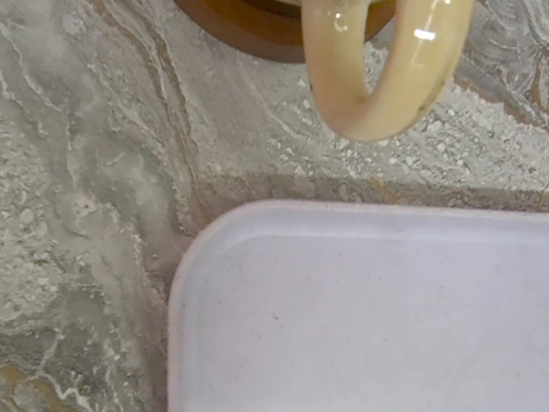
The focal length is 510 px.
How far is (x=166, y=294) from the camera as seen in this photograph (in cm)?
16.4

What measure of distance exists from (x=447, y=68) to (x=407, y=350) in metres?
0.103

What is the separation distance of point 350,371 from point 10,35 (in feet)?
0.488

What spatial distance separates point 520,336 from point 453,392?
35 mm

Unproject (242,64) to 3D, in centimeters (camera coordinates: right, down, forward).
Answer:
(-1.1, -4.3, 18.4)

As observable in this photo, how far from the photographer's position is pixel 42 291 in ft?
0.506

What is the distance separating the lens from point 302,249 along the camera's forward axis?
17.6 cm

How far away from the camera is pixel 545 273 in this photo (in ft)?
0.662

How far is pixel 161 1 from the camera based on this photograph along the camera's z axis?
179mm

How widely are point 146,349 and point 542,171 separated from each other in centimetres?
16.7

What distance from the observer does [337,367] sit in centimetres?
17.3

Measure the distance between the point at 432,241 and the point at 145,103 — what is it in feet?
0.363

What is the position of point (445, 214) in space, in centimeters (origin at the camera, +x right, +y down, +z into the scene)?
(5.9, 0.4, 18.0)

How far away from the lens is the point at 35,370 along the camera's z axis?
0.150 meters

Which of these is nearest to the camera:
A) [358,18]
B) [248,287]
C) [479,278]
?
[358,18]

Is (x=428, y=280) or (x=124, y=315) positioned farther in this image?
(x=428, y=280)

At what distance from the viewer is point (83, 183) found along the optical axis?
0.163 m

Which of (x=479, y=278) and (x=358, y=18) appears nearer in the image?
(x=358, y=18)

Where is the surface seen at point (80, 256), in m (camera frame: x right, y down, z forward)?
(-0.061, 0.016, 0.159)

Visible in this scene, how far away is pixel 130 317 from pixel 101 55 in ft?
0.259

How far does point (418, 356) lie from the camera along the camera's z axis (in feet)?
0.597

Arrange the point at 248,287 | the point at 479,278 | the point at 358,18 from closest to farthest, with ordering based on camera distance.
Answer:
the point at 358,18
the point at 248,287
the point at 479,278
